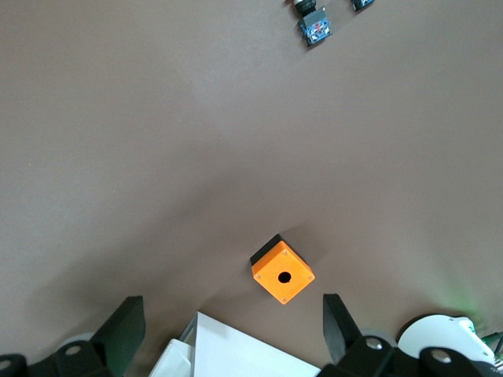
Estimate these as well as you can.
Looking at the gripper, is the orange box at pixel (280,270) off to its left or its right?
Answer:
right
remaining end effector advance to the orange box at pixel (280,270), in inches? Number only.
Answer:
12.5
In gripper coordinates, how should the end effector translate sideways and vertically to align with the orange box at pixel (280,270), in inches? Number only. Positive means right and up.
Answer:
[2.3, -4.3]
